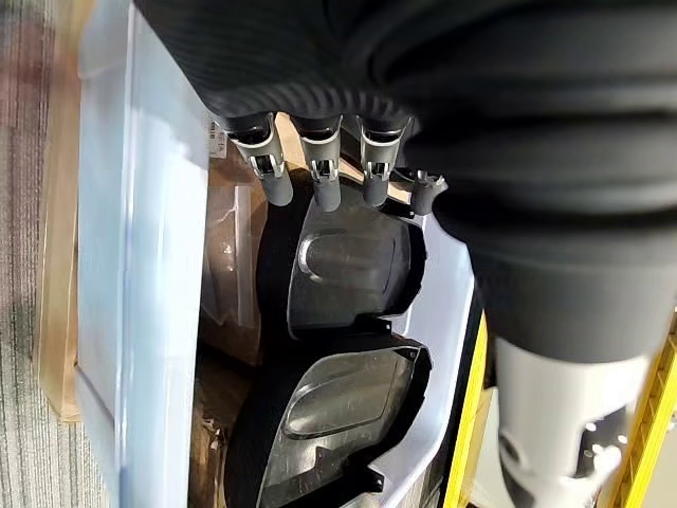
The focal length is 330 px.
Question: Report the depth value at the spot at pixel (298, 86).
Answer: 0.075 meters

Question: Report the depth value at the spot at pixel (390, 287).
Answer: 0.405 meters

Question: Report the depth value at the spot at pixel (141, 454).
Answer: 0.134 meters

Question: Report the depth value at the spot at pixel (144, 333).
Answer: 0.126 meters

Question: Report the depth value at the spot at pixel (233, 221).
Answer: 0.260 meters

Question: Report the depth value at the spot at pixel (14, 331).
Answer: 0.386 meters

